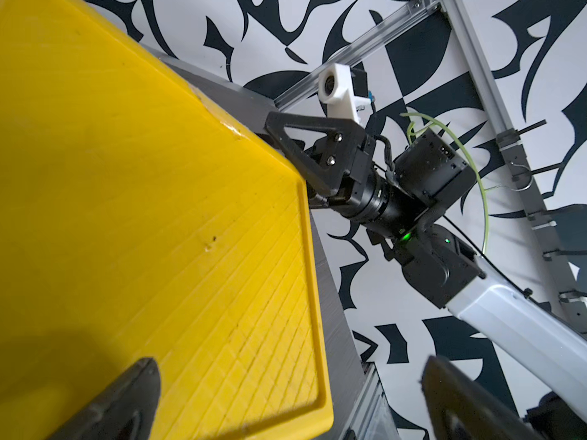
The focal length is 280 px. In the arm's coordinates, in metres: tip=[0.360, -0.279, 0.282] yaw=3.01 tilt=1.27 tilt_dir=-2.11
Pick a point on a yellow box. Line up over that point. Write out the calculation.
Yellow box: at (93, 222)
Spot straight below the gripper: (192, 384)
Offset right in the image ~ -0.058 m
Offset up in the image ~ 0.049 m
Image right, in the arm's axes = (cos(yaw), sin(yaw)) = (cos(3.01), sin(3.01)) = (-0.991, 0.131)
Image up, in the arm's axes = (-sin(yaw), cos(yaw)) = (-0.131, -0.991)
Move = offset right * image right + offset up * image up = -0.058 * (-0.991, 0.131) + 0.049 * (-0.131, -0.991) = (0.051, -0.056) m
Goal = tip + move = (0.360, -0.279) + (0.051, -0.056) = (0.411, -0.335) m
Distance to move = sqrt(0.051**2 + (-0.056)**2) = 0.076 m
Already lined up (within 0.02 m)? 0.076 >= 0.02, so no
